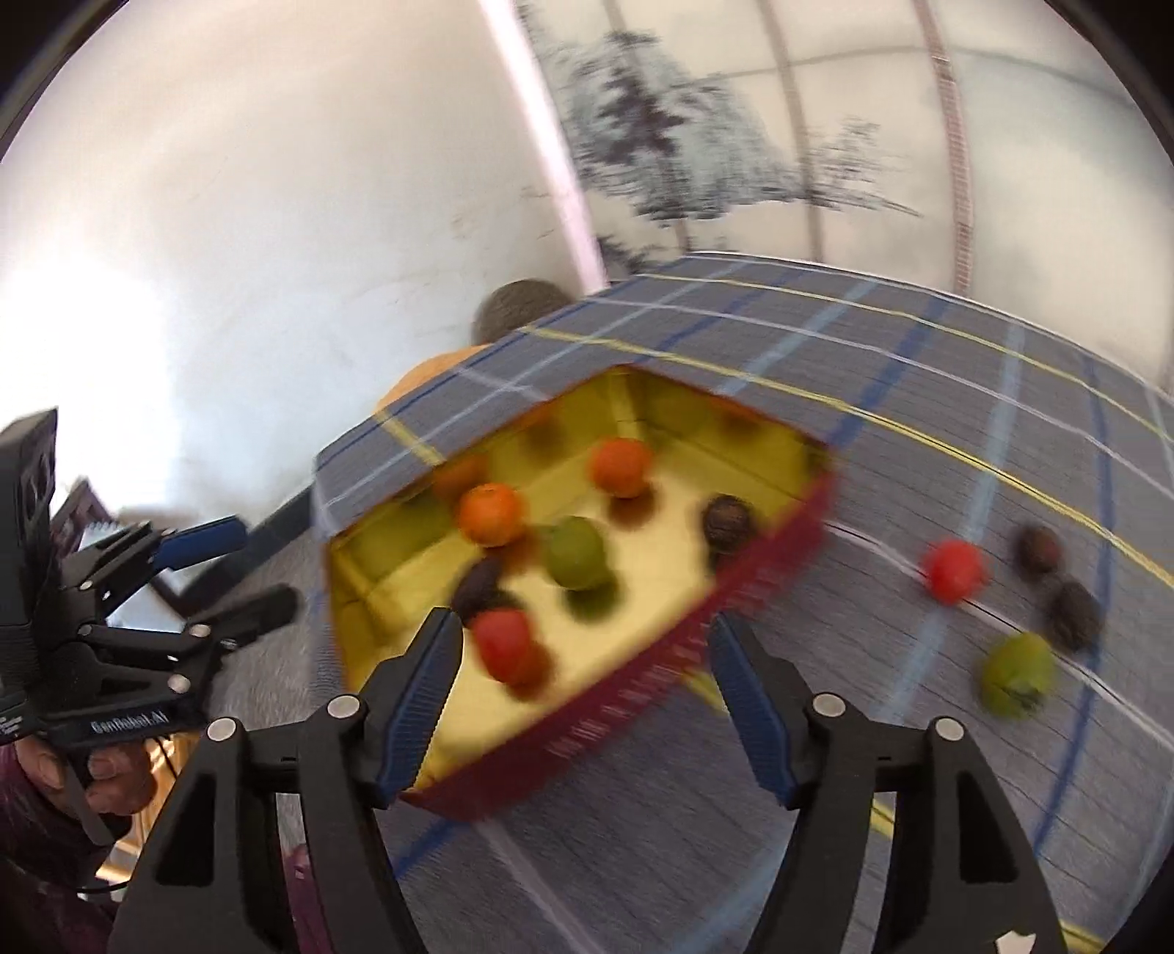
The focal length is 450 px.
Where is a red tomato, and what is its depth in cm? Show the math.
Position in the image: (507, 646)
Edges: (479, 654), (533, 635)
Size in the image = sqrt((533 - 479)^2 + (654 - 635)^2) = 57 px
True size: about 2.5 cm
Distance from the camera = focal length * true size / size in the image = 450 * 2.5 / 57 = 19.7 cm
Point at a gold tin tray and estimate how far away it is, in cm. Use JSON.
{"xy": [764, 580], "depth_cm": 17.8}
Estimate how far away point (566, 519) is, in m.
0.226
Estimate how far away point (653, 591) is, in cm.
21.9
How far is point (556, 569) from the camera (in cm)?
21.6
